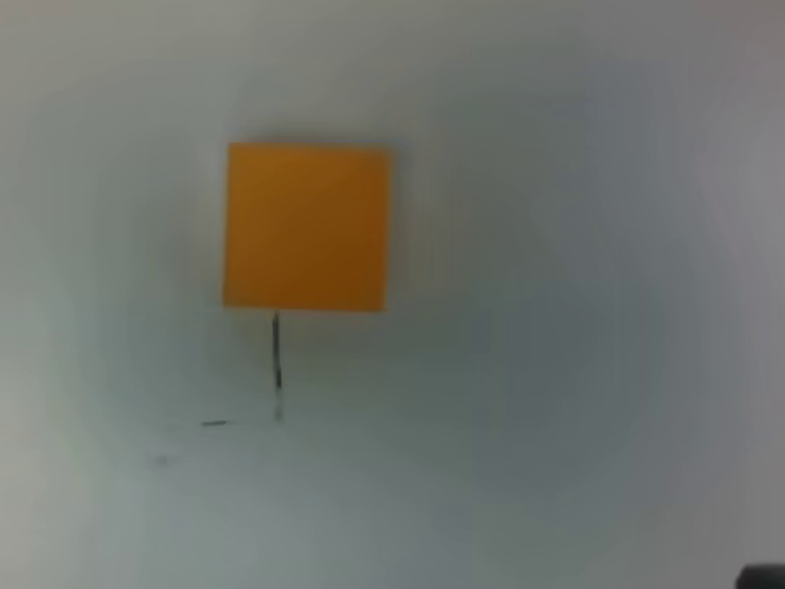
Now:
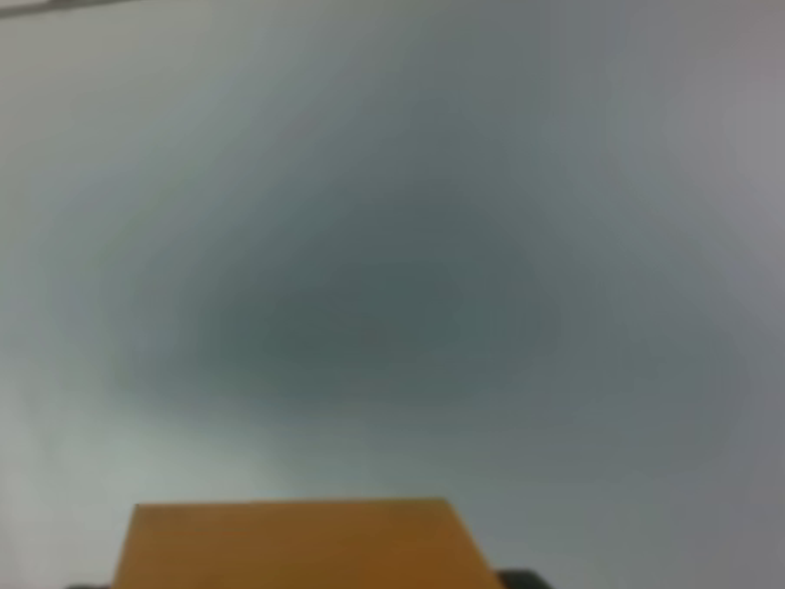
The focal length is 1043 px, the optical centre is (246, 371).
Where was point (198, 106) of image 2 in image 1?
out of view
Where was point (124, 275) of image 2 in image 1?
out of view
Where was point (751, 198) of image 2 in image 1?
out of view
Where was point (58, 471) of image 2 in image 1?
out of view
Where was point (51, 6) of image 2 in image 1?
out of view
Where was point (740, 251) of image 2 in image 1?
out of view
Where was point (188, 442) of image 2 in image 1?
out of view
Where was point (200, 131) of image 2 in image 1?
out of view
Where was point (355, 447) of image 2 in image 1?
out of view
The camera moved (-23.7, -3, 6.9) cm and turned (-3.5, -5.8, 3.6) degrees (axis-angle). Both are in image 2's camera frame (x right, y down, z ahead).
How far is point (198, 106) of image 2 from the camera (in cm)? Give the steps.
Same point in image 1: out of view, so can't triangulate
Depth: about 22.9 cm
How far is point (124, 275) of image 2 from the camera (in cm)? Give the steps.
Same point in image 1: out of view, so can't triangulate
Depth: about 23.4 cm
